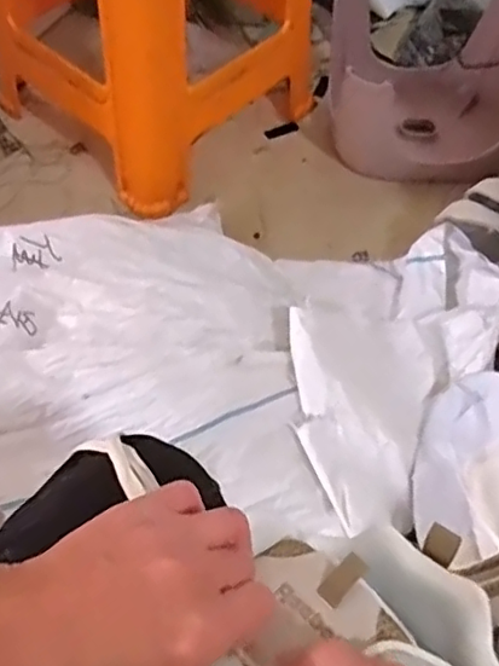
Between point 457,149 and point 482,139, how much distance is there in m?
0.046

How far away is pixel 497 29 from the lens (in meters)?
1.033

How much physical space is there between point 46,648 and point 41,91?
925mm

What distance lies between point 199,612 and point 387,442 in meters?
0.533

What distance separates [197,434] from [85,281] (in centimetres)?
21.3

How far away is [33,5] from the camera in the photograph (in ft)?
3.417

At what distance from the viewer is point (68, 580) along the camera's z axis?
245 mm

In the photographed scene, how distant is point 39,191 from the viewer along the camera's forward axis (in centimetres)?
99.3

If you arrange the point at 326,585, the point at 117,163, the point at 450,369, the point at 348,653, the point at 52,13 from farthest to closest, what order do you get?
the point at 52,13 → the point at 117,163 → the point at 450,369 → the point at 326,585 → the point at 348,653

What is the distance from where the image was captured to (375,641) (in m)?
0.301

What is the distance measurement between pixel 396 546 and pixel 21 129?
88.0 cm

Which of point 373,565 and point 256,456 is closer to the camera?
point 373,565

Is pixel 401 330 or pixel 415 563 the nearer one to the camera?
pixel 415 563

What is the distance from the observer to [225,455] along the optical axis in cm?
70.0

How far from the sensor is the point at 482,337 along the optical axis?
79.5cm

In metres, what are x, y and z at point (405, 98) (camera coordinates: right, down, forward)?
(0.244, -0.367, 1.093)

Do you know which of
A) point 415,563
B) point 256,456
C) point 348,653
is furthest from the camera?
point 256,456

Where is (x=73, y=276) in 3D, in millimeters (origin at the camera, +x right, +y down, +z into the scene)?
(-194, -62, 760)

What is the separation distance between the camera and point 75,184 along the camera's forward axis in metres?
0.995

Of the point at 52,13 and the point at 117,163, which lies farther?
the point at 52,13

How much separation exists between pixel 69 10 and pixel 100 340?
0.697m

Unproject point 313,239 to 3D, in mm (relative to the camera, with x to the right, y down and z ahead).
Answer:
(89, -130, 973)

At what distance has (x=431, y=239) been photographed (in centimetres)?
87.7
